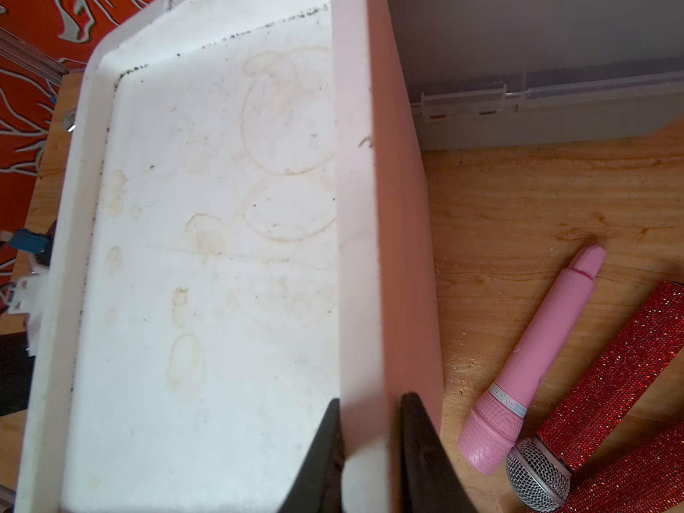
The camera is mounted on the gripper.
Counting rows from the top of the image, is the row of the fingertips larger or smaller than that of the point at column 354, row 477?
Smaller
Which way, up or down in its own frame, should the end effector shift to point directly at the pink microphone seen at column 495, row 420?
Down
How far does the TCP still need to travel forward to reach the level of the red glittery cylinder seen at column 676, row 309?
0.148 m
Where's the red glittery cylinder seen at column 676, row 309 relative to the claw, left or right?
Right
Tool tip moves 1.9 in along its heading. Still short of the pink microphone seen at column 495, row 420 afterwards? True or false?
True
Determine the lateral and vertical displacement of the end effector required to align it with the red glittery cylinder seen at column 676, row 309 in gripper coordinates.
0.264 m right, 0.077 m down
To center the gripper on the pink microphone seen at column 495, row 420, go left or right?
Right
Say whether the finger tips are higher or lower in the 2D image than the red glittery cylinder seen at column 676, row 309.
Lower
